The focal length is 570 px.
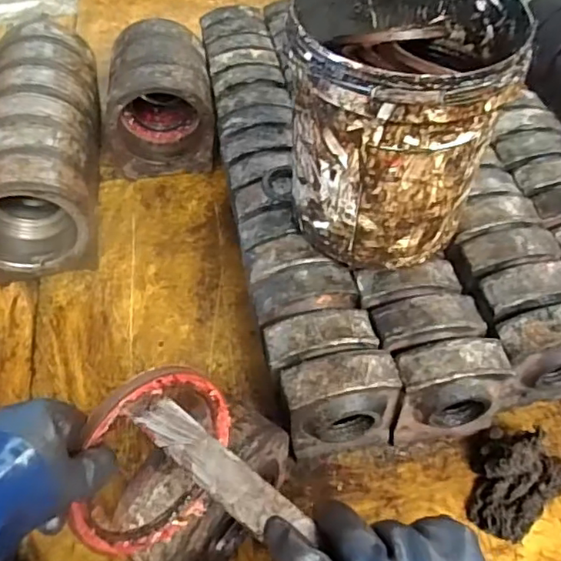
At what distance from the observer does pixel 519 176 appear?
1.019 meters

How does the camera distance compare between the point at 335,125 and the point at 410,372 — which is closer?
the point at 335,125

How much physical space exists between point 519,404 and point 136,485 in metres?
0.605

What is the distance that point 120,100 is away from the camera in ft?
3.675

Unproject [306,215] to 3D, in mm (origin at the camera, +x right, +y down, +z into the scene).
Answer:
(40, -98, 867)

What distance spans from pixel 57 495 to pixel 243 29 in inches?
46.90

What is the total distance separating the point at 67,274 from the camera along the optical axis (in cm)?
111.0

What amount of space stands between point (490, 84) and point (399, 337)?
36.1 cm

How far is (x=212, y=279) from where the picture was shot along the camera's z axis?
3.654 ft

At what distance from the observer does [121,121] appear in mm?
1170

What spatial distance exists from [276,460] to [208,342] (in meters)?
0.334

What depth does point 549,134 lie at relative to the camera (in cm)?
106.8

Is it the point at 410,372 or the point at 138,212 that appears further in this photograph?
the point at 138,212

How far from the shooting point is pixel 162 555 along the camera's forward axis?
2.038 ft

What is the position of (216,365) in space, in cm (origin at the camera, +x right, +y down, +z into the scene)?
(-11.1, 14.6, 99.9)

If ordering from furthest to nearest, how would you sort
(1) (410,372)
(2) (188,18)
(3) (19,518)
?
(2) (188,18) > (1) (410,372) > (3) (19,518)

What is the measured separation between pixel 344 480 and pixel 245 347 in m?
0.281

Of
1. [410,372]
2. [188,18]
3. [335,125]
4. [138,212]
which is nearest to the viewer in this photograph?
[335,125]

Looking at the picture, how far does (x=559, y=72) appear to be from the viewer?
1.251 m

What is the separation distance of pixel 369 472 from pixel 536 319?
0.333m

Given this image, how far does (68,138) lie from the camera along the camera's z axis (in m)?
1.063

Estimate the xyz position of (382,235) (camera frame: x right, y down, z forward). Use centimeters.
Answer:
(14.4, -6.3, 81.0)

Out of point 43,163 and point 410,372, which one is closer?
point 410,372
